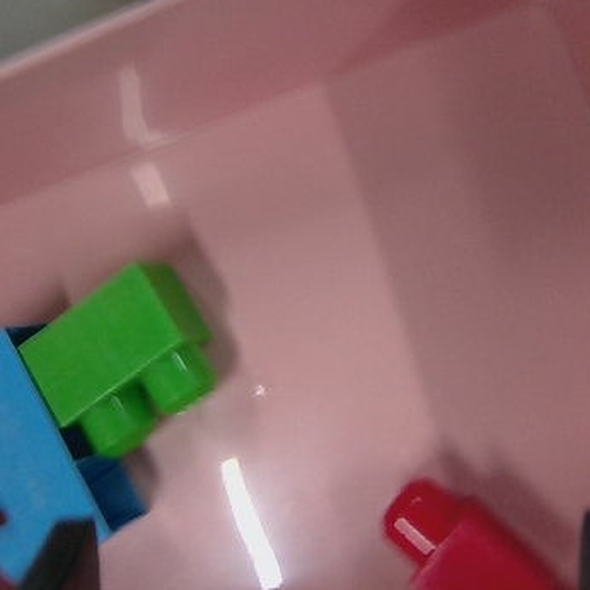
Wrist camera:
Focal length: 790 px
What would it take, sideways and vertically, for the arm to point at the red block?

Lining the jaws up with the red block requires a translation of 58mm to the right and 67mm down.

How far does the red block lie from the point of view of this shot?

The distance between the camera and the red block comes out to 274mm.

